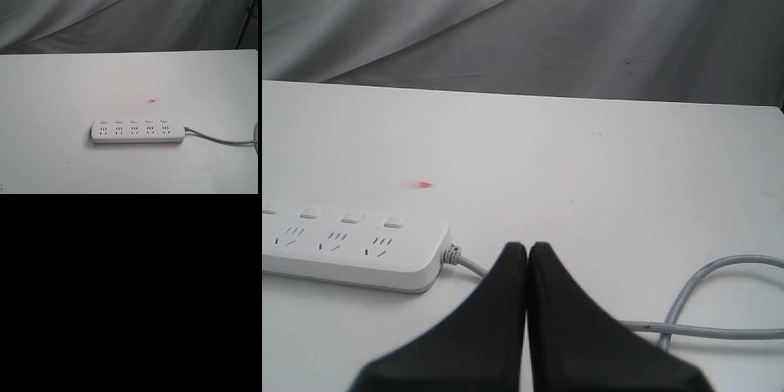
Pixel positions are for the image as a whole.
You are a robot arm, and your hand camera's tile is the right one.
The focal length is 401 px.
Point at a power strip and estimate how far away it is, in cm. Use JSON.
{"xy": [348, 247], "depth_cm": 34.3}
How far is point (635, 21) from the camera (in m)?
1.110
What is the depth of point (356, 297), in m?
0.336
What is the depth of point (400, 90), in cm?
71.5
